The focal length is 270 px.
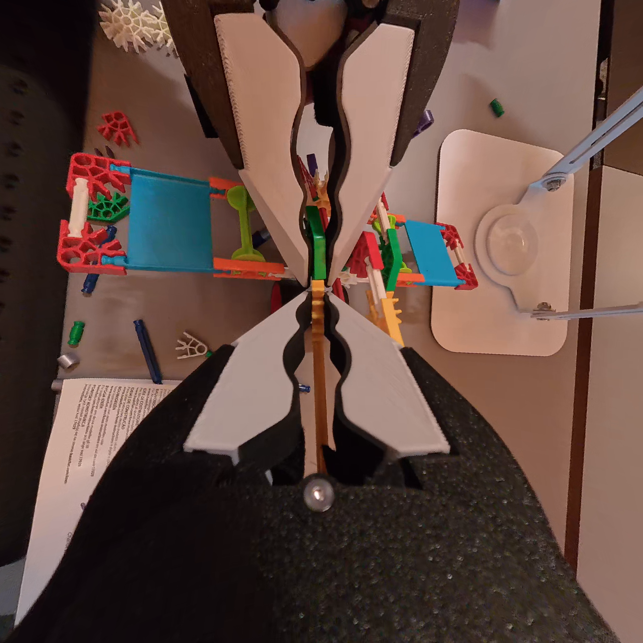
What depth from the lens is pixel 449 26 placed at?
9.1 centimetres

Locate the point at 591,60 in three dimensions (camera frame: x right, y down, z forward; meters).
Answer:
(0.314, -0.303, 0.314)

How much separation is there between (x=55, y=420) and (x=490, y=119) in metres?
0.474

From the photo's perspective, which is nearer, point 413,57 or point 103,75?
point 413,57

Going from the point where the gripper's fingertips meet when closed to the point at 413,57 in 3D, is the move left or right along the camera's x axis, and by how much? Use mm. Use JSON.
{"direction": "right", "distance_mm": 31}

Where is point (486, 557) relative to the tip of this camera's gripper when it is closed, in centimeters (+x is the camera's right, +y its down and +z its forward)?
(2.6, 5.3, -10.9)

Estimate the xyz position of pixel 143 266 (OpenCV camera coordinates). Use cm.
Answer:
(-8.6, -2.7, 13.0)

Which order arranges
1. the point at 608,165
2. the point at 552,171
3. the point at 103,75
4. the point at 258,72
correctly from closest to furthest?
the point at 258,72 < the point at 103,75 < the point at 552,171 < the point at 608,165

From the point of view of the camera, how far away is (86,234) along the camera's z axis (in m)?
0.122

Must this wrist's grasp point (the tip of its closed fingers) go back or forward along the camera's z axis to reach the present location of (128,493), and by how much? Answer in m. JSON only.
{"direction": "back", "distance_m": 0.098}

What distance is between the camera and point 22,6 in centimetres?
18.3

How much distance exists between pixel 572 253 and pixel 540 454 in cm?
22.8

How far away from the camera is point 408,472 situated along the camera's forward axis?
0.060m

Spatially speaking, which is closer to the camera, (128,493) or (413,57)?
(128,493)

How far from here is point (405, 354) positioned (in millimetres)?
92

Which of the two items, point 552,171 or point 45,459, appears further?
point 552,171

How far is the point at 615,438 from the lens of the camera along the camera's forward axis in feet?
1.046

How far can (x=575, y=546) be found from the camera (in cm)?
30.6

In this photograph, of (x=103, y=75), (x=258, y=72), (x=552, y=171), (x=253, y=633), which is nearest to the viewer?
(x=253, y=633)

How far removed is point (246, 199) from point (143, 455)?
0.448ft

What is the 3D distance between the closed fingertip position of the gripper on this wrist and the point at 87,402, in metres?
0.191

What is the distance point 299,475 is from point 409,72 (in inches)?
10.59

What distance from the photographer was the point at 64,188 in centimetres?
19.7

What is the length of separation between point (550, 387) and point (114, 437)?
42.0 cm

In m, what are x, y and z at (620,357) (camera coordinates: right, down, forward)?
(0.356, 0.043, 0.321)

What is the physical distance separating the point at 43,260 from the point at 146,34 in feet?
0.637

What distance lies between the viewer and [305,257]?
0.426ft
